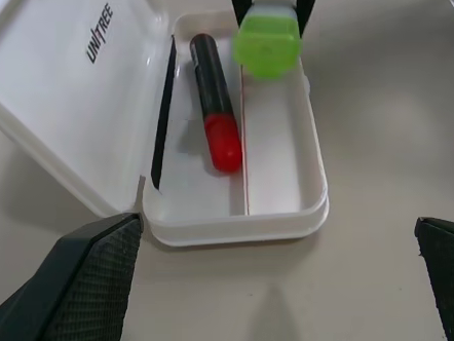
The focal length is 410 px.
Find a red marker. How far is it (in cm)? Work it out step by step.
Position in the image: (213, 101)
Opposite edges: (202, 106), (230, 100)
Size in pixels = sqrt((230 - 202)^2 + (106 - 100)^2) = 29 px
Physical size ≈ 1.6 cm
Distance from the camera = focal length * physical size / size in pixels = 410 * 1.6 / 29 = 22.6 cm
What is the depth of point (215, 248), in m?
0.19
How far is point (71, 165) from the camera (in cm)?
15.2
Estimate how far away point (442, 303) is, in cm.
9.1
